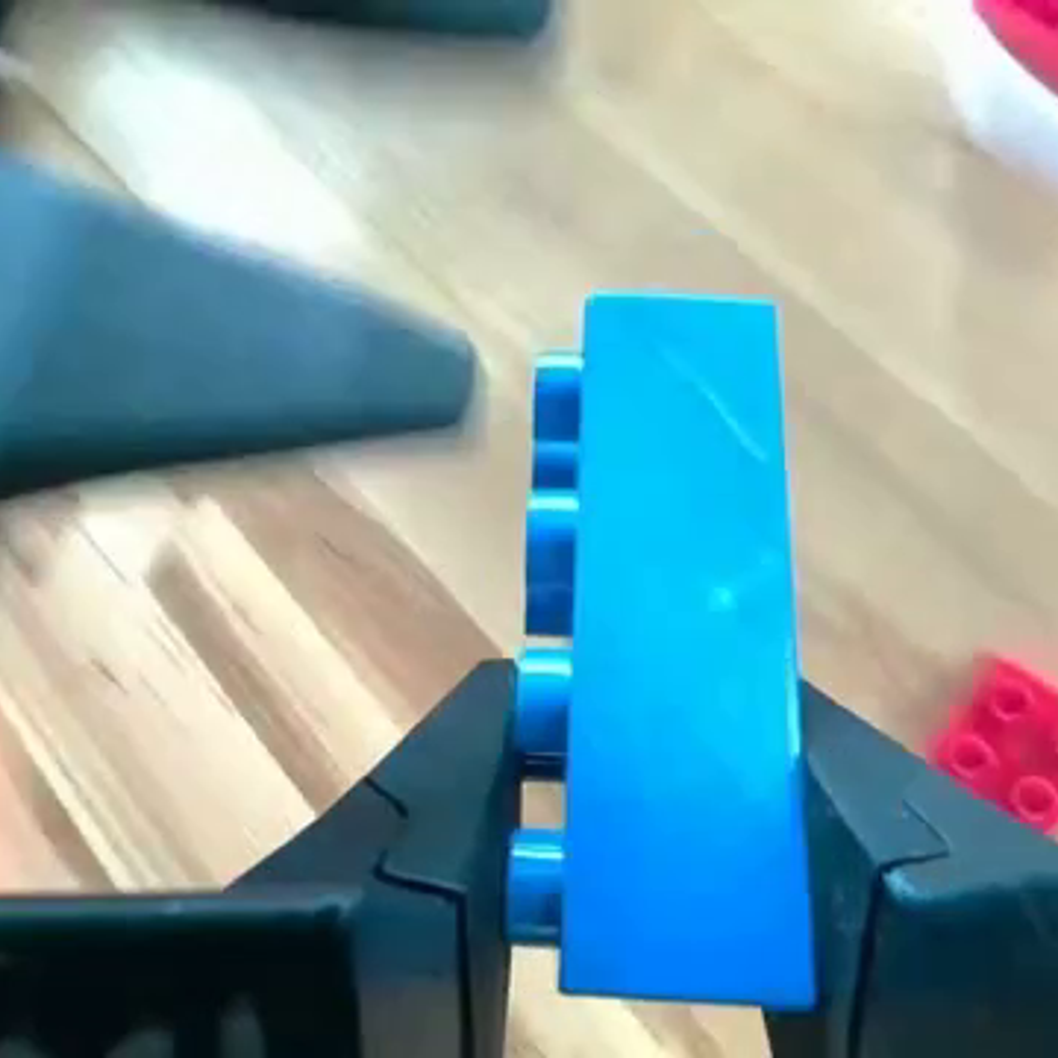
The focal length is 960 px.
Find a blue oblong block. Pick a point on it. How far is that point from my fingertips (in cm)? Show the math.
Where the fingertips would meet: at (613, 696), depth ≈ 10.9 cm
Blue oblong block: at (680, 648), depth ≈ 8.2 cm
Forward = object depth - fingertip depth = 8.2 - 10.9 = -2.7 cm
Right of the fingertips ≈ 0.3 cm
Down from the fingertips ≈ -0.9 cm
Straight-line distance = √(forward² + right² + down²) = √((-2.7)² + 0.3² + (-0.9)²) = 2.9 cm
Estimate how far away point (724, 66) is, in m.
0.271
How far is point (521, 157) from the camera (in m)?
0.294
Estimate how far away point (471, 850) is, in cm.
6.5
